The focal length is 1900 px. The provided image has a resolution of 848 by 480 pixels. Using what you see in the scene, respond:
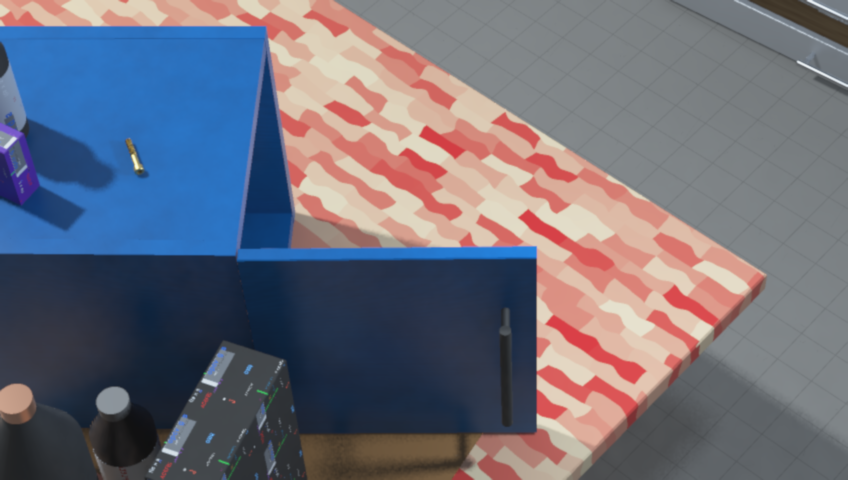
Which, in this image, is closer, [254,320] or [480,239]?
[254,320]

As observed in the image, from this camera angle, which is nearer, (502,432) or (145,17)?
(502,432)

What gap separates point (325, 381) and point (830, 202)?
4.216 feet

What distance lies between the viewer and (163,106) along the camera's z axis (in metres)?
1.82

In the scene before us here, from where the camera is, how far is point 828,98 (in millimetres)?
3029

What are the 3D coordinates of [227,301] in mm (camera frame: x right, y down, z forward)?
(-181, 57, 1758)

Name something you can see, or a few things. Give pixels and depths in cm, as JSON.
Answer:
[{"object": "bolt", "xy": [134, 158], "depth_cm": 177.0}]

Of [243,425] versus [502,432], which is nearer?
[243,425]

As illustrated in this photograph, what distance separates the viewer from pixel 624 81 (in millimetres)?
3072

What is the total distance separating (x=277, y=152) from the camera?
78.86 inches

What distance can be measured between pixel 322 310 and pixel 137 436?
0.21 meters

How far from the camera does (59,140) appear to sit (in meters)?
1.80

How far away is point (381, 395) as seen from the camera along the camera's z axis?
6.116 feet

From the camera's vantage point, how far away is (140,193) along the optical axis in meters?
1.75

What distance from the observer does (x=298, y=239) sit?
208.3cm

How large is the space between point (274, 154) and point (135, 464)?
1.264ft

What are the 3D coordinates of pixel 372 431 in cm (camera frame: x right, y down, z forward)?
(-5.2, 19.3, 191.6)

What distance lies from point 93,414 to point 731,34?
1555mm
